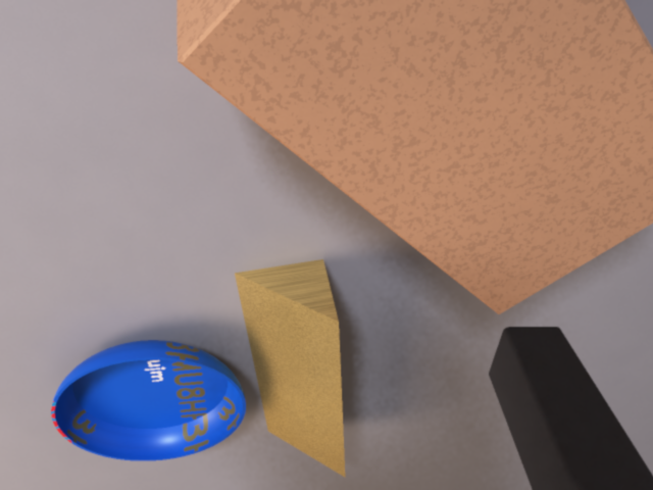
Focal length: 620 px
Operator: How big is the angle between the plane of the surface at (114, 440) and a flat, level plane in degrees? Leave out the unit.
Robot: 62
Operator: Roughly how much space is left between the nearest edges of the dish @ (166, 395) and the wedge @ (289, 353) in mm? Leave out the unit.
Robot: 12
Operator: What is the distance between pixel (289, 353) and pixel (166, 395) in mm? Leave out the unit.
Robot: 75
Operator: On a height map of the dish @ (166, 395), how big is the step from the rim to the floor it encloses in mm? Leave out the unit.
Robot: 14
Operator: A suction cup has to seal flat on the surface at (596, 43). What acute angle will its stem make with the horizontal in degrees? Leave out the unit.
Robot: 90
